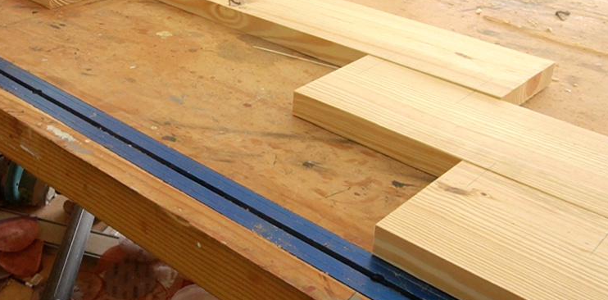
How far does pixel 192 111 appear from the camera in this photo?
103cm

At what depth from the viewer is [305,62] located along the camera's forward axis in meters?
1.23

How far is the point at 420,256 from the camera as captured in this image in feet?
2.46

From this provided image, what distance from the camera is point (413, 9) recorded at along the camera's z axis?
58.2 inches

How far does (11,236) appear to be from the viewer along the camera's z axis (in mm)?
2007

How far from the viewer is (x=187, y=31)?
1298 mm

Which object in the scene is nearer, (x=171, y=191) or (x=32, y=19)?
(x=171, y=191)

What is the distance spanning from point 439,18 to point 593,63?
12.5 inches

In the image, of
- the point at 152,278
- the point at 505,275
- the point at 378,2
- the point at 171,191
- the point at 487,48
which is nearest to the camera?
the point at 505,275

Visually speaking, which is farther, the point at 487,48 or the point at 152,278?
the point at 152,278

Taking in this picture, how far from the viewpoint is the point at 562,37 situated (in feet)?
4.65

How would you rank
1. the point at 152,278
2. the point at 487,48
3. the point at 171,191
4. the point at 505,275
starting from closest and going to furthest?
the point at 505,275
the point at 171,191
the point at 487,48
the point at 152,278

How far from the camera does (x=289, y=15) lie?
50.9 inches

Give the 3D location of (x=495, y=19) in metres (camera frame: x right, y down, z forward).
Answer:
(0.42, -0.29, 1.47)

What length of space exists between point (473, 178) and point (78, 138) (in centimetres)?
57

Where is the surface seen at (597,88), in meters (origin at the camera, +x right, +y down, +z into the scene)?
(0.53, -0.11, 1.22)

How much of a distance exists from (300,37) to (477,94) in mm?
356

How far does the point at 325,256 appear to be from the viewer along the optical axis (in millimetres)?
783

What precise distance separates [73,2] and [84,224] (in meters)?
0.75

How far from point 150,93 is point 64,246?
959 mm

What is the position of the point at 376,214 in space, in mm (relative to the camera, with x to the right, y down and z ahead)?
(94, 84, 863)

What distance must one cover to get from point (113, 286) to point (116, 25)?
967mm
